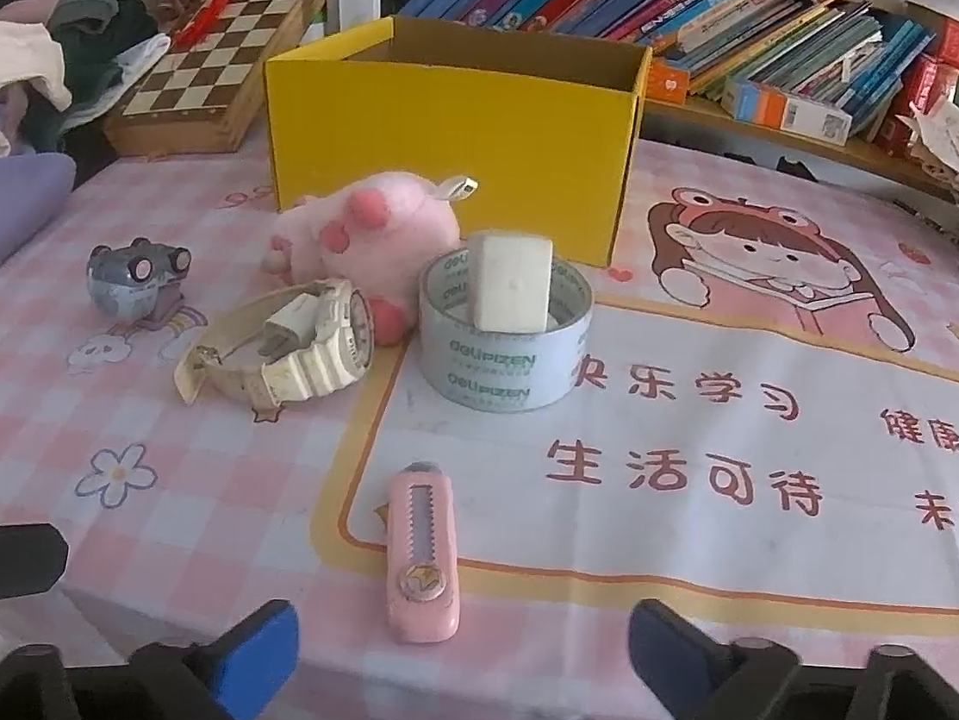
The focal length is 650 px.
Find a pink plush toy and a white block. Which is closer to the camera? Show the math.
Pink plush toy: at (365, 233), depth ≈ 29.7 cm
White block: at (513, 280), depth ≈ 25.3 cm
Compare the depths: 25.3 < 29.7
Answer: white block
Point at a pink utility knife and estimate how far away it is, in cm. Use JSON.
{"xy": [423, 552], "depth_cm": 22.9}
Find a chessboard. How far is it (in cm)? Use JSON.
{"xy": [219, 78], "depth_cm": 50.7}
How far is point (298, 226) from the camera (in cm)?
31.8
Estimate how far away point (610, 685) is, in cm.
20.8
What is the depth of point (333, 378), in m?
0.28
